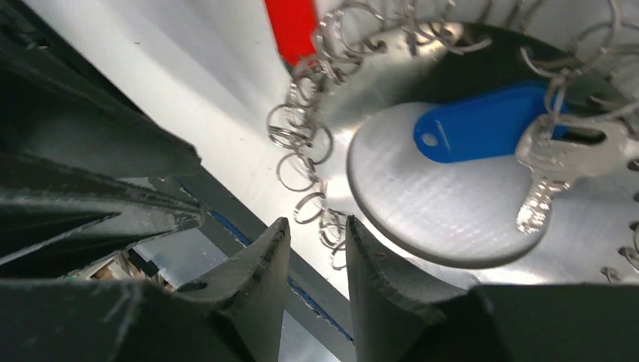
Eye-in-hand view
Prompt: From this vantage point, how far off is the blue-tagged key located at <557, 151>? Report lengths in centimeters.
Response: 10.3 cm

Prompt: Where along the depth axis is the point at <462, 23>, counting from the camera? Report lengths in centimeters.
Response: 9.8 cm

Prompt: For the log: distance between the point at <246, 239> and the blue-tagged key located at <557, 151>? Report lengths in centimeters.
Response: 25.2 cm

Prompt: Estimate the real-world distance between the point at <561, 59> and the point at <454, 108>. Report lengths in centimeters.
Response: 3.1 cm

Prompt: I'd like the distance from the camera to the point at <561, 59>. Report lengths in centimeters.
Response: 9.0 cm

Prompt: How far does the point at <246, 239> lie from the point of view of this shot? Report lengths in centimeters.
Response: 30.0 cm

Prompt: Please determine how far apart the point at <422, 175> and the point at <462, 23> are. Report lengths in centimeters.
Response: 6.1 cm

